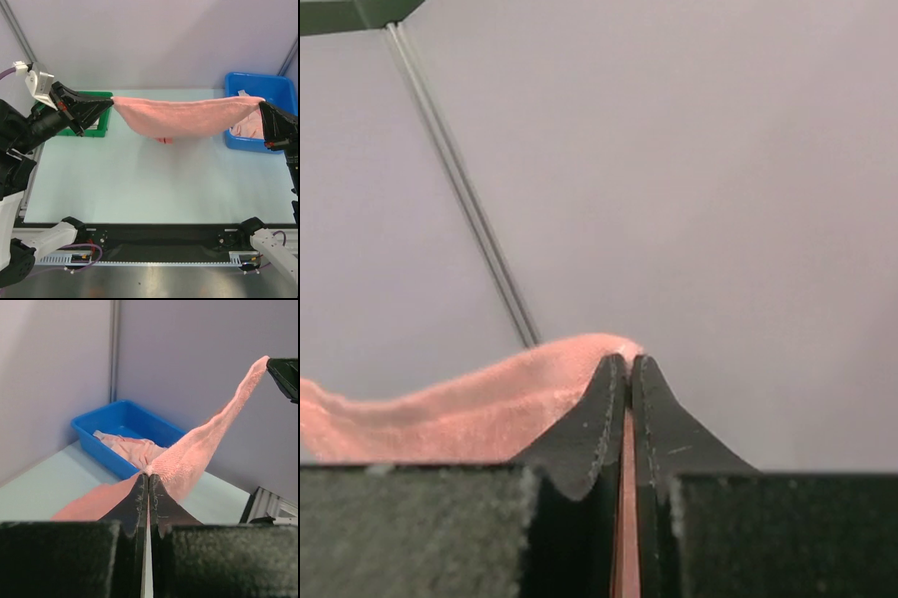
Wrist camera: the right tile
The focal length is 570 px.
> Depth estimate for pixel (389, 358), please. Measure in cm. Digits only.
94.9
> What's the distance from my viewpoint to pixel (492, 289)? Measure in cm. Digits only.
110.8
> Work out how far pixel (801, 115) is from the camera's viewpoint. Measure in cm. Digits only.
65.6
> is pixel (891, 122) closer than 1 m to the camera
Yes
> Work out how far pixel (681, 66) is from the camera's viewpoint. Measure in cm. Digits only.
73.1
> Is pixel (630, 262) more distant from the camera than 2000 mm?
No
